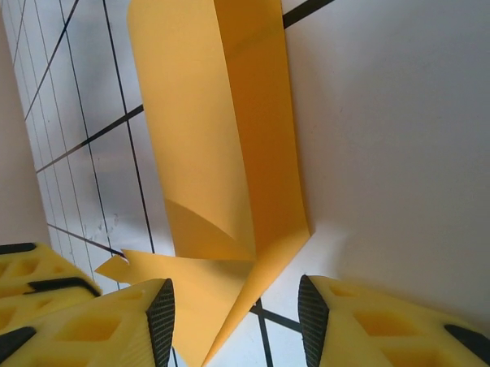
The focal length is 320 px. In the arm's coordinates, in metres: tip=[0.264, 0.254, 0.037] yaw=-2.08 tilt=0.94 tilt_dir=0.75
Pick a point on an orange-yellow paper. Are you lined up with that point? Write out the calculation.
Orange-yellow paper: at (207, 36)
Spot straight below the gripper: (290, 269)
Gap right in the image ≈ -0.026 m
Gap up in the image ≈ 0.076 m
Image right, in the arm's axes = (cos(yaw), sin(yaw)) = (cos(-2.08), sin(-2.08)) = (-0.487, -0.873)
Image up, in the arm's axes = (-sin(yaw), cos(yaw)) = (0.873, -0.487)
Move = gap right × image right + gap up × image up = -0.026 × (-0.487, -0.873) + 0.076 × (0.873, -0.487) = (0.079, -0.014) m
Goal = tip + move = (0.264, 0.254) + (0.079, -0.014) = (0.343, 0.240) m
Length of the move = √(0.079² + (-0.014)²) = 0.080 m
Lined up (within 0.02 m)? 0.080 ≥ 0.02, so no
